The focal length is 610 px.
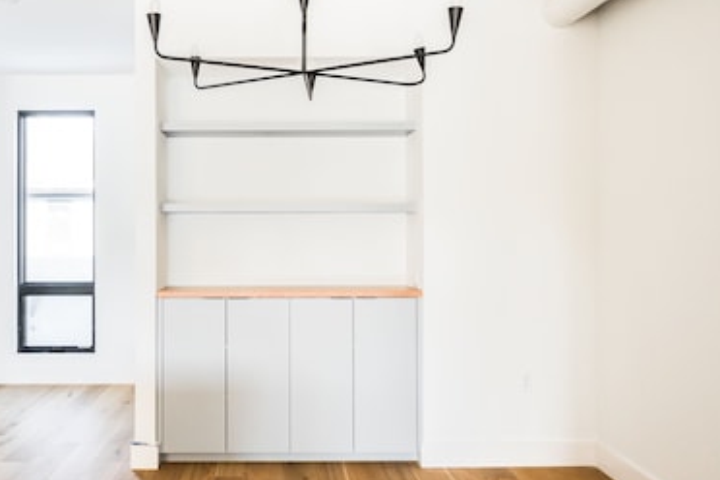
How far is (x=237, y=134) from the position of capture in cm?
381

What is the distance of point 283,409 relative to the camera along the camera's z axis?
3.48 m

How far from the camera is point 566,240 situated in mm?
3586

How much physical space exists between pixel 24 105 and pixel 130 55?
125cm

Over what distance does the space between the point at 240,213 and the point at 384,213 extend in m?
0.91

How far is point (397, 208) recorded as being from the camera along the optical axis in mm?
3746

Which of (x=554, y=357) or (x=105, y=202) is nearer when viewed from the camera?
(x=554, y=357)

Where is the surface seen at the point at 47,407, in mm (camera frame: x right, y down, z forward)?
(-2338, 1250, 4385)

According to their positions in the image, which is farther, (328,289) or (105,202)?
(105,202)

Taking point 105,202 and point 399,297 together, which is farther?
point 105,202

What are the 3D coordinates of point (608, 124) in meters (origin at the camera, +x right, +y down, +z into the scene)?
(1.34, -0.63, 3.50)

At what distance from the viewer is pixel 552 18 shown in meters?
3.49

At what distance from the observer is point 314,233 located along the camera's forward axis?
12.9ft

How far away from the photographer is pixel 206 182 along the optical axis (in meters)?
3.83

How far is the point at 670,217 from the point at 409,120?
150 centimetres

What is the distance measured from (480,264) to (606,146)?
94cm

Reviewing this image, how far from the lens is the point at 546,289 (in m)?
3.57

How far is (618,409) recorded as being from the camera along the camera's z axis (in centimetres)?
340

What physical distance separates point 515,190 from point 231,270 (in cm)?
178

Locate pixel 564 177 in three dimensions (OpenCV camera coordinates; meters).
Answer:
(1.13, -0.36, 3.58)

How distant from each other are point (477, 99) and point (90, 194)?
339cm
